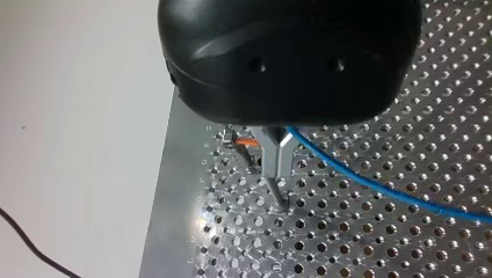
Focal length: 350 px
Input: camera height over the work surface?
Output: 0.339 m
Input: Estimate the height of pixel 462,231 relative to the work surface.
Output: 0.000 m
